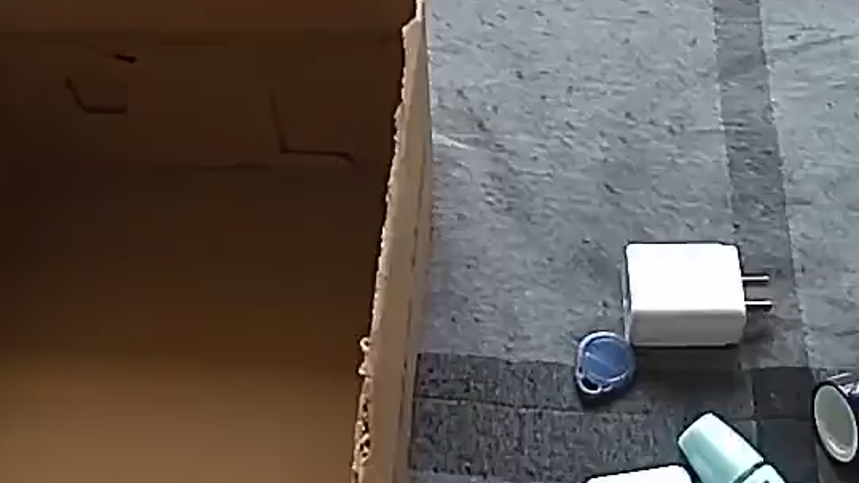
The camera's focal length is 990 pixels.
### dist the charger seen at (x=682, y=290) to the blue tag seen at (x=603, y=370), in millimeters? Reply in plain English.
A straight line from the charger seen at (x=682, y=290) to the blue tag seen at (x=603, y=370) would be 49 mm long.

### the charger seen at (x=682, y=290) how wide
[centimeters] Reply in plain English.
Edge to edge, the charger seen at (x=682, y=290) spans 5.7 cm.

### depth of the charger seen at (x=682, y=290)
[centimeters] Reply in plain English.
Relative to the camera, the charger seen at (x=682, y=290) sits at a depth of 41.9 cm.

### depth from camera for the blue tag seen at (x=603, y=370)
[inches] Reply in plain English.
The distance from the camera to the blue tag seen at (x=603, y=370) is 16.4 in.

